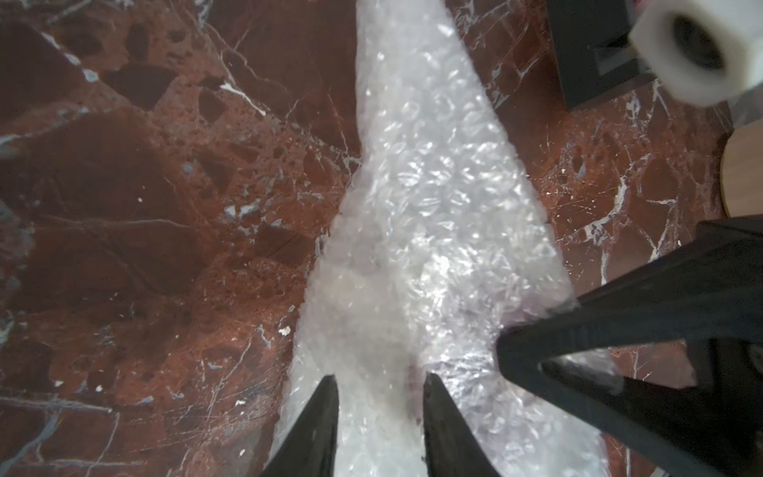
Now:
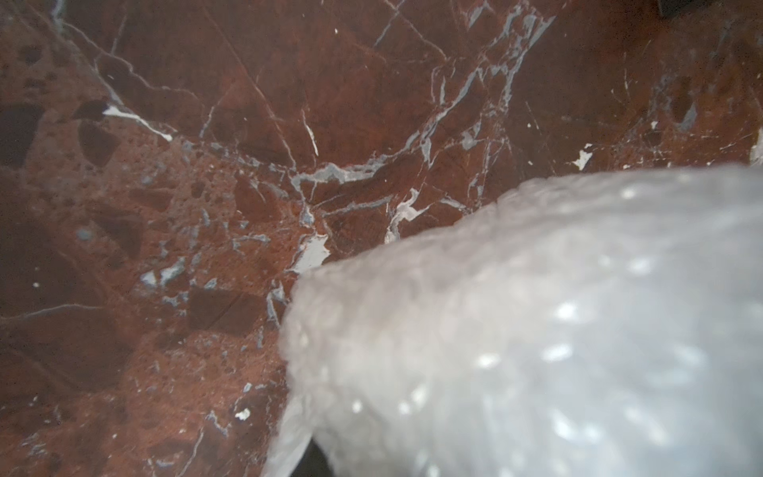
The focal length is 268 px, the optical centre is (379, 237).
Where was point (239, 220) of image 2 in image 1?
[304, 180]
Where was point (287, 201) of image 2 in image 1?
[339, 173]
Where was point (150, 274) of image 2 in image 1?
[232, 208]
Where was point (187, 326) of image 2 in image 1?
[253, 253]
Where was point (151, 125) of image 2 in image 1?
[252, 102]
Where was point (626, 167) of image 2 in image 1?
[548, 194]
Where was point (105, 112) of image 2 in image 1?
[221, 86]
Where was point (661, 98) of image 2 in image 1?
[566, 156]
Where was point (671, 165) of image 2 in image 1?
[573, 197]
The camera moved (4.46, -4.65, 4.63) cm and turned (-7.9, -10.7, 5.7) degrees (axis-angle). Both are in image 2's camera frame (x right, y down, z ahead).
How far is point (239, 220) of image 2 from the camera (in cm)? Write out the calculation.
In image 1: (304, 180)
Lens distortion: small
Without the rotation = (304, 180) rotated by (7.9, 10.7, -5.7) degrees = (347, 148)
Disparity in x = 347 - 239 = 108 px
Pixels from centre = 347 - 379 = -32 px
Depth = (focal length * move right - pixels from centre * move ahead) / disparity = (268 * 4.46 - (-32) * 4.63) / 108 = (1195.28 - (-148.16)) / 108 = 1343.44 / 108 = 12.4 cm
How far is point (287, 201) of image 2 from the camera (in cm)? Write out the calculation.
In image 1: (339, 173)
Lens distortion: small
Without the rotation = (339, 173) rotated by (7.9, 10.7, -5.7) degrees = (381, 135)
Disparity in x = 381 - 287 = 94 px
Pixels from centre = 381 - 379 = 2 px
Depth = (focal length * move right - pixels from centre * move ahead) / disparity = (268 * 4.46 - 2 * 4.63) / 94 = (1195.28 - 9.26) / 94 = 1186.02 / 94 = 12.6 cm
